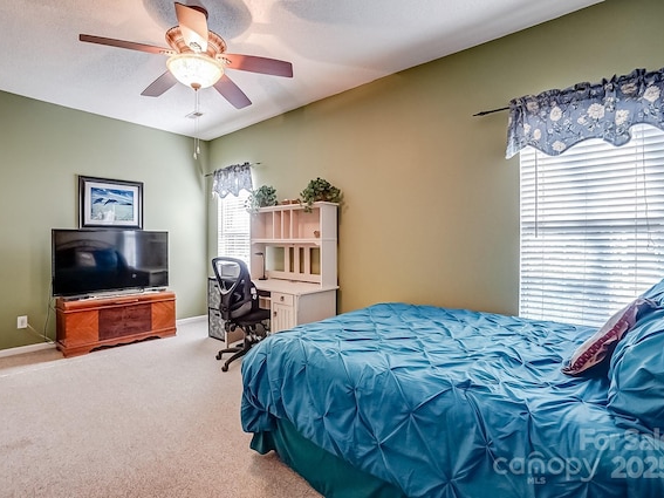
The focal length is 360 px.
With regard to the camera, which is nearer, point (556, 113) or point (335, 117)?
point (556, 113)

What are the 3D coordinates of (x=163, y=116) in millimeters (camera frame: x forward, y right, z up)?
(4360, -2079, 1630)

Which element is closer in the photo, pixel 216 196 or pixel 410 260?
pixel 410 260

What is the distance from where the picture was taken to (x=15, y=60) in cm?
297

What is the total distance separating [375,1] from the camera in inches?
90.9

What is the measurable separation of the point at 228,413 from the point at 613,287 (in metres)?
2.70

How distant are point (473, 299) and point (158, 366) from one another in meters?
2.96

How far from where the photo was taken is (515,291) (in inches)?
105

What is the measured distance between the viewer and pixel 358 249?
3.64m

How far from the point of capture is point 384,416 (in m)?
1.40

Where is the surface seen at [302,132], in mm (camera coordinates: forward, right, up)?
(4135, -342, 1345)

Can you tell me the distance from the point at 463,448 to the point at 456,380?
9.5 inches

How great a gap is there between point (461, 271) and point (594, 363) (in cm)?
153

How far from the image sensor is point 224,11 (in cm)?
233

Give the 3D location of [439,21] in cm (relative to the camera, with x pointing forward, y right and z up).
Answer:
(252, 75, 159)

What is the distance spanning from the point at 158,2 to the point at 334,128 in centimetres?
196

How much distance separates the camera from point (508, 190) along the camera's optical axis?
2.68 meters

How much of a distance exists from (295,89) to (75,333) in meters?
3.43

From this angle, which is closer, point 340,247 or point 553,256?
point 553,256

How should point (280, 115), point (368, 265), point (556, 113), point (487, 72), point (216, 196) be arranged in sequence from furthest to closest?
point (216, 196) → point (280, 115) → point (368, 265) → point (487, 72) → point (556, 113)

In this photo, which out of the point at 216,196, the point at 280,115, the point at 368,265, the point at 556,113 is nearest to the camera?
the point at 556,113

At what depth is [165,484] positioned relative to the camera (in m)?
1.79

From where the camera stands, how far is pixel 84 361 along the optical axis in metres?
3.56
